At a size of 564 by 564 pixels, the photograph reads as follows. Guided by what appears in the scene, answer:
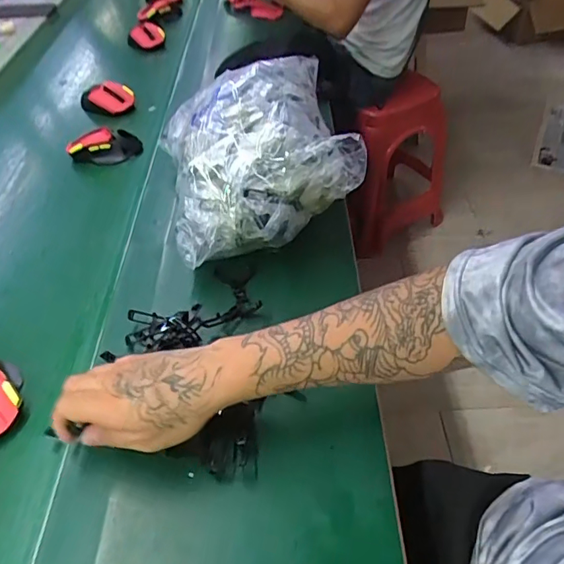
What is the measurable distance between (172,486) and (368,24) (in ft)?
3.01

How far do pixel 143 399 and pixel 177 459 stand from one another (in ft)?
0.28

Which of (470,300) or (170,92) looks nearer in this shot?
(470,300)

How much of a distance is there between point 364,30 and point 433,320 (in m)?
0.85

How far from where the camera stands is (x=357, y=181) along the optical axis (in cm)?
57.4

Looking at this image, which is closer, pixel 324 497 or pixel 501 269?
pixel 501 269

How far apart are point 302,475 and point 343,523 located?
0.174 feet

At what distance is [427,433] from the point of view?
118.6 centimetres

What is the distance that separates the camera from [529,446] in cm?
109.4

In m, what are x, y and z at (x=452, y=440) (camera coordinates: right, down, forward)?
(0.389, 0.362, 1.171)

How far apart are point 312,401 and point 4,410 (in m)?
0.30

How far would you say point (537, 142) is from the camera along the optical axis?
5.784 ft

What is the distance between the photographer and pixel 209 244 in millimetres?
577

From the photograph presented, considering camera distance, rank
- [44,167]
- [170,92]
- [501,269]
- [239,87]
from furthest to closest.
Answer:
1. [170,92]
2. [44,167]
3. [239,87]
4. [501,269]

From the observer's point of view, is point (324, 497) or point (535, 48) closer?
point (324, 497)

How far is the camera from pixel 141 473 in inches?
18.03

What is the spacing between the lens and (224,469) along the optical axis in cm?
45.2

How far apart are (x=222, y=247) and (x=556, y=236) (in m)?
0.35

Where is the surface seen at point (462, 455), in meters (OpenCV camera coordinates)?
(0.409, 0.392, 1.158)

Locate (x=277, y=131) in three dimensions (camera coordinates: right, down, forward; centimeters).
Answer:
(-0.5, -16.2, 55.2)

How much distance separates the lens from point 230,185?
1.849 feet

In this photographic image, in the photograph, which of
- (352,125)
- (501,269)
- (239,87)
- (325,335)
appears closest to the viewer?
(501,269)

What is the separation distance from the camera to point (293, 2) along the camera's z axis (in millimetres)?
1048
